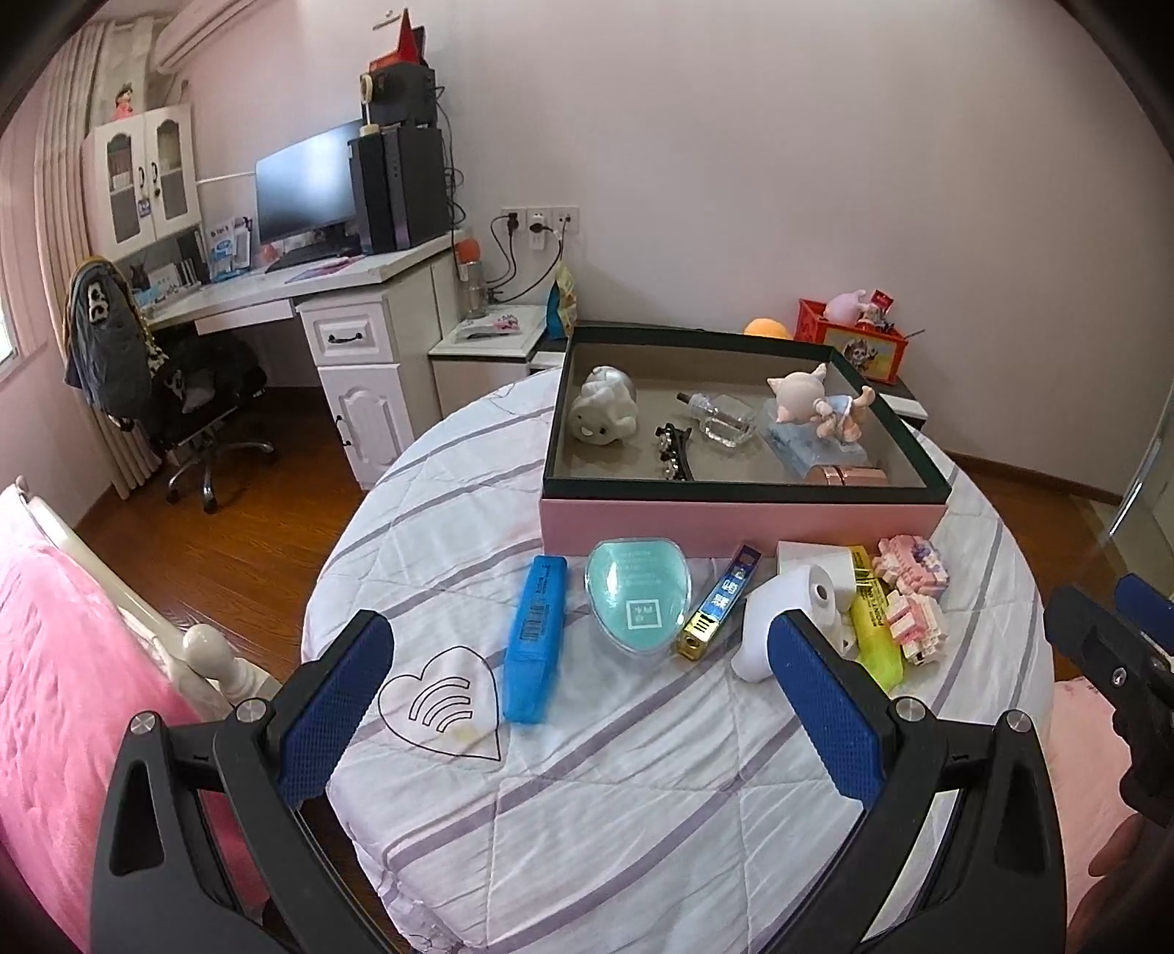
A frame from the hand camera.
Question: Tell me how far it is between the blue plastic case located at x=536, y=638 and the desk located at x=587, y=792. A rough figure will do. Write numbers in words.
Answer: eight centimetres

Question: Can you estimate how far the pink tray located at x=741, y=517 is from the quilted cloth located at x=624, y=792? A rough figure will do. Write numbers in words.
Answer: sixteen centimetres

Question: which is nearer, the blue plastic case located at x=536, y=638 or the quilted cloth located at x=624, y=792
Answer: the quilted cloth

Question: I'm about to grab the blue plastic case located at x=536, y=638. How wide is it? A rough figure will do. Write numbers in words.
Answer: three centimetres

